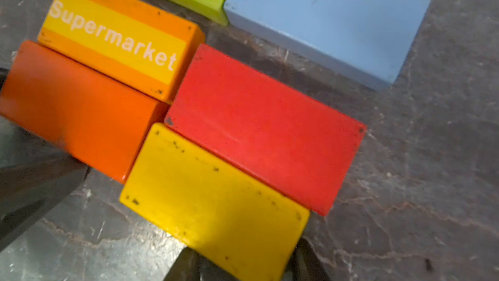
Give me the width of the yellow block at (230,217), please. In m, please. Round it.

Approximately 0.03 meters.

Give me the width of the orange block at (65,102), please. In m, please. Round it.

Approximately 0.03 meters.

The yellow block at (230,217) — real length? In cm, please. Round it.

It's 6 centimeters long.

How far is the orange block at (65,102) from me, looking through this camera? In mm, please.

Estimated at 103 millimeters.

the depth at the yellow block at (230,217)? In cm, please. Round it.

The depth is 9 centimeters.

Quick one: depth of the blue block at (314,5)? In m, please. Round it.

Roughly 0.09 meters.

